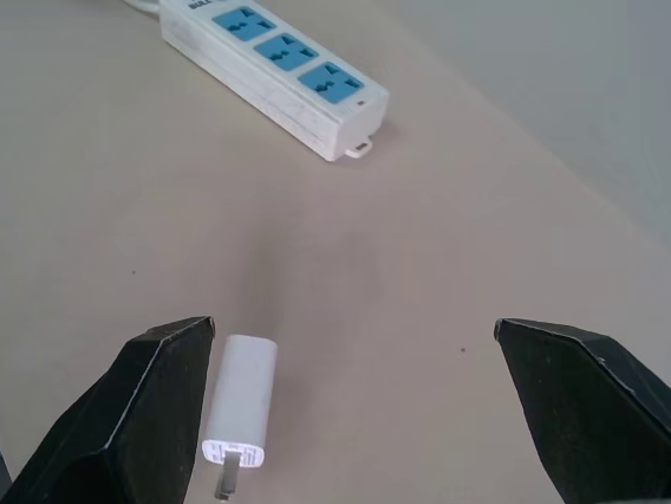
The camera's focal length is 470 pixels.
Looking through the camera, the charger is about 17.8 cm away.
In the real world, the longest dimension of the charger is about 6.2 cm.
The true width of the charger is 2.1 cm.
